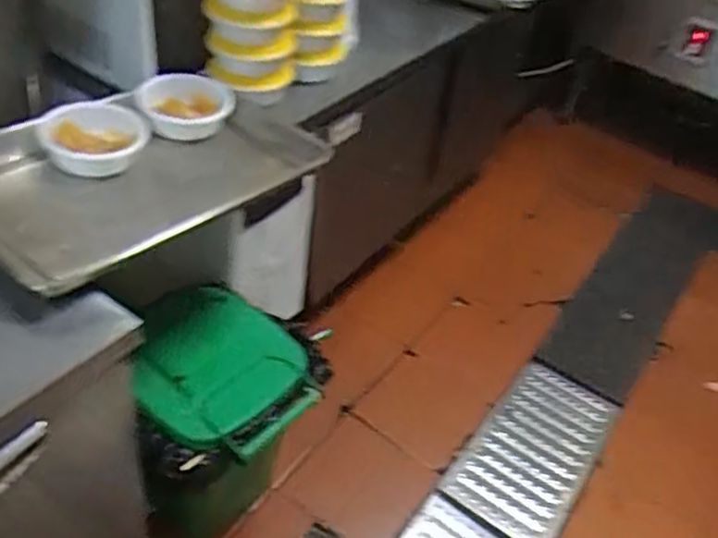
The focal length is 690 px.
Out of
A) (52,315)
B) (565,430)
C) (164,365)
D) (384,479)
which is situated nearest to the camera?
(52,315)

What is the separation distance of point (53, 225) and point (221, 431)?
454 mm

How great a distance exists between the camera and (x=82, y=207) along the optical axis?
1181 millimetres

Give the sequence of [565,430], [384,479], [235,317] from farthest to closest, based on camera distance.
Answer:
[565,430] → [384,479] → [235,317]

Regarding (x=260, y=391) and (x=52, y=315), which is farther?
(x=260, y=391)

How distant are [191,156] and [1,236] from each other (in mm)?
373

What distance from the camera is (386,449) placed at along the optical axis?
6.043 ft

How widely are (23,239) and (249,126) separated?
0.471 m

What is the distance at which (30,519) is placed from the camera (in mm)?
1404

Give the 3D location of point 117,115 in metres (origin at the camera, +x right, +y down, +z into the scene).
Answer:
(-0.445, -0.284, 1.272)

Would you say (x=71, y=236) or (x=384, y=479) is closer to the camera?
(x=71, y=236)

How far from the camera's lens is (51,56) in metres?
1.463

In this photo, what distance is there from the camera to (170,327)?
137.0 centimetres

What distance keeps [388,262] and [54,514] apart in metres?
1.278

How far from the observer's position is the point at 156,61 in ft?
4.640

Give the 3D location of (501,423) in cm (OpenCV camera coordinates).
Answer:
(42.9, 46.5, 206.7)

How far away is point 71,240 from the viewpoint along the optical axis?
3.724ft

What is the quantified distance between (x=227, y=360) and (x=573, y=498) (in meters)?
1.040

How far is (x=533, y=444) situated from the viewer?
2.025 m

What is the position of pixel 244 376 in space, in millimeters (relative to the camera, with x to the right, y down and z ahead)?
(-227, 214, 1368)

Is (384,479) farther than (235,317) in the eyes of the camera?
Yes

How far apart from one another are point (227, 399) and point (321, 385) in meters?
0.188

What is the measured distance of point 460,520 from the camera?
1.763 meters
